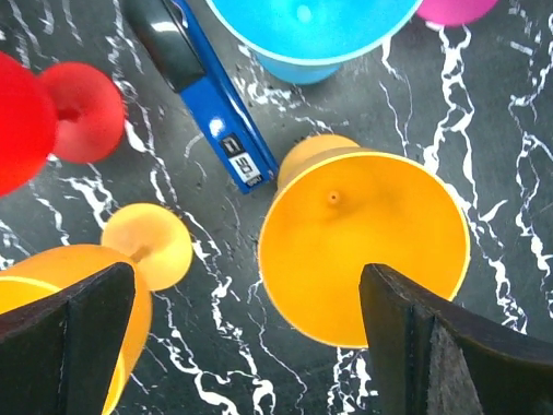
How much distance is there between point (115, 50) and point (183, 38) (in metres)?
0.084

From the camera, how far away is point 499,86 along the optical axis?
1.026 ft

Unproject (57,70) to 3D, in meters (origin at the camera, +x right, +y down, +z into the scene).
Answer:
(-0.161, -0.101, 0.315)

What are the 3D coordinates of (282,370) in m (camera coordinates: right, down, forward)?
(0.005, 0.142, 0.368)

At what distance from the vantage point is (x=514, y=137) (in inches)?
12.60

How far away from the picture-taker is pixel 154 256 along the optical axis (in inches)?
13.55

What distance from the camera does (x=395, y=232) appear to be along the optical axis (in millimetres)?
224

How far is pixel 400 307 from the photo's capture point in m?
0.108

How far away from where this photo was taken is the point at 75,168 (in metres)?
0.333

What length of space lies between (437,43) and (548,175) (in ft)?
0.429

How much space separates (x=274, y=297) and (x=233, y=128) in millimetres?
136

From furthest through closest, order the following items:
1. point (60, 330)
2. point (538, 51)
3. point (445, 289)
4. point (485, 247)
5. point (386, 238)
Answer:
point (485, 247) → point (538, 51) → point (386, 238) → point (445, 289) → point (60, 330)

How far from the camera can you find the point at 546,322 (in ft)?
1.156

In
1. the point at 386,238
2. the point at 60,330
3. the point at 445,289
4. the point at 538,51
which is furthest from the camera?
the point at 538,51

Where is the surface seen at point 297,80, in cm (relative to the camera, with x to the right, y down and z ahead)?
(1.5, -9.0, 30.8)

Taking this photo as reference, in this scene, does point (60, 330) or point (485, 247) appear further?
point (485, 247)

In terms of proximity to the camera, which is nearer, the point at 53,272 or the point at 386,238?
the point at 53,272

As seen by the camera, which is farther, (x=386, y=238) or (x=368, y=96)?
(x=368, y=96)

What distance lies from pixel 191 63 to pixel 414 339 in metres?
0.220

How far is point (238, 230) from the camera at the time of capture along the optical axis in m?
0.341

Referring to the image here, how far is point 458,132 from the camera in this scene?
32.0 centimetres

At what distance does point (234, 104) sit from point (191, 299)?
6.41 inches

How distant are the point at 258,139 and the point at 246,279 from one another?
0.114 metres
